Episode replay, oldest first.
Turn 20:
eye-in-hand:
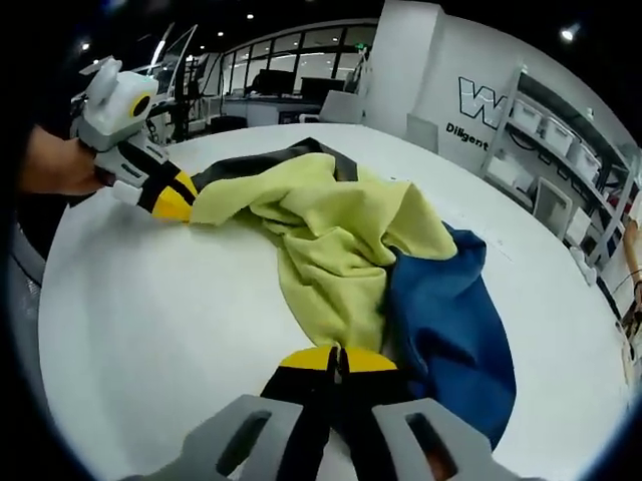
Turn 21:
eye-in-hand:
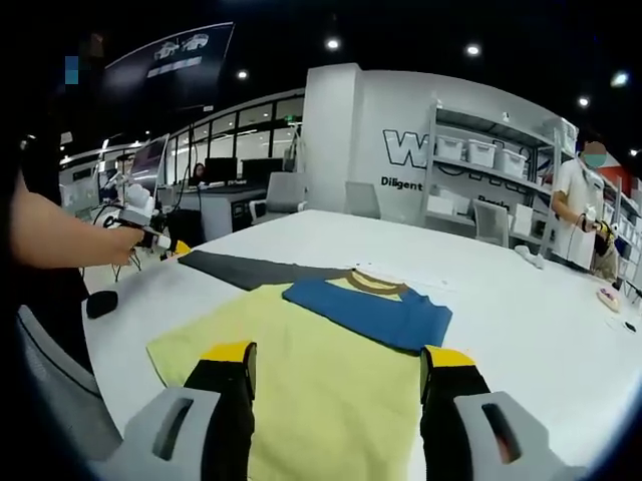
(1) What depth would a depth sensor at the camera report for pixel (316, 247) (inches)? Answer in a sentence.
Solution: In this image, the depth of pixel (316, 247) is roughly 25.1 inches.
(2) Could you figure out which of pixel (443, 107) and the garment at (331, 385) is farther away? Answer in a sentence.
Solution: Comparing how far pixel (443, 107) and the garment at (331, 385) are from the camera, the farther is pixel (443, 107).
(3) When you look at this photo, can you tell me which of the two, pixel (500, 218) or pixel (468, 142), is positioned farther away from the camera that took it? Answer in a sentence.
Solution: Depth comparison of pixel (500, 218) and pixel (468, 142): the farther is pixel (468, 142).
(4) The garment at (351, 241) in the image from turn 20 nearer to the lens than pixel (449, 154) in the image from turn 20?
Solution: yes
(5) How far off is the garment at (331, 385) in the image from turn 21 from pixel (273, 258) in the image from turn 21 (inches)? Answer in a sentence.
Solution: The vector from pixel (273, 258) in the image from turn 21 to the garment at (331, 385) in the image from turn 21 has a length of 15.4 inches.
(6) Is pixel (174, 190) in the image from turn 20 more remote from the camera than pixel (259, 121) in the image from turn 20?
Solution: no
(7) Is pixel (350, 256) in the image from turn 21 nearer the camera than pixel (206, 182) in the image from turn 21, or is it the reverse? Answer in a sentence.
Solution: In the comparison between pixel (350, 256) in the image from turn 21 and pixel (206, 182) in the image from turn 21, the closer to the camera is pixel (350, 256) in the image from turn 21.
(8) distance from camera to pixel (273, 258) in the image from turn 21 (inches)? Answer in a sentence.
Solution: The scene depth at pixel (273, 258) in the image from turn 21 is 21.2 inches.
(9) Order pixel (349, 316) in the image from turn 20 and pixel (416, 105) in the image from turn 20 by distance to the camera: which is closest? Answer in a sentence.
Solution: In the depth comparison of pixel (349, 316) in the image from turn 20 and pixel (416, 105) in the image from turn 20, the closer one is pixel (349, 316) in the image from turn 20.
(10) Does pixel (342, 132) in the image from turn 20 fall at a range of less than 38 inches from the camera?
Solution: yes
